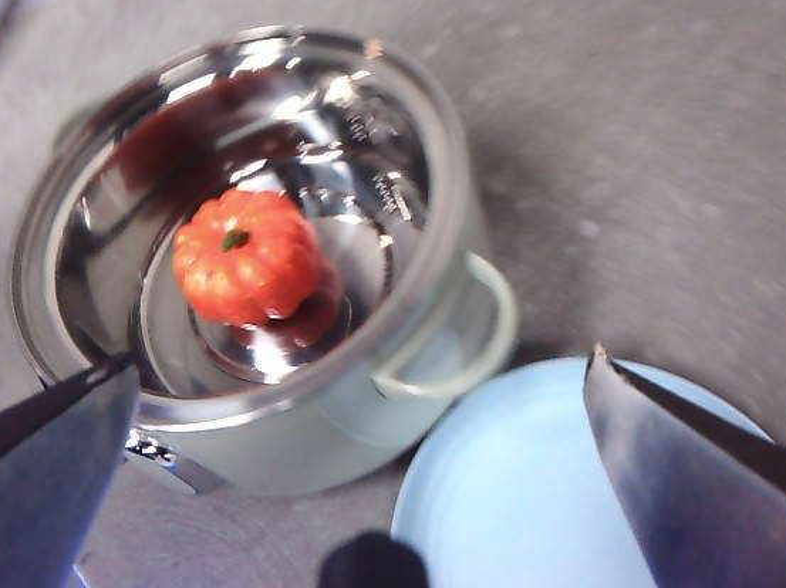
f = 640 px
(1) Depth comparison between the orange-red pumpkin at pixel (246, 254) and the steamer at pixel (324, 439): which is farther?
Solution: The orange-red pumpkin.
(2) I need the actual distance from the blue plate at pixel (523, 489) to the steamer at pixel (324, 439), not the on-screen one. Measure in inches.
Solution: 4.8 in.
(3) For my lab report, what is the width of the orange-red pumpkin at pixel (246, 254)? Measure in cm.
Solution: 7.6 cm.
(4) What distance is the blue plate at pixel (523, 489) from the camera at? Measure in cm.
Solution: 33.8 cm.
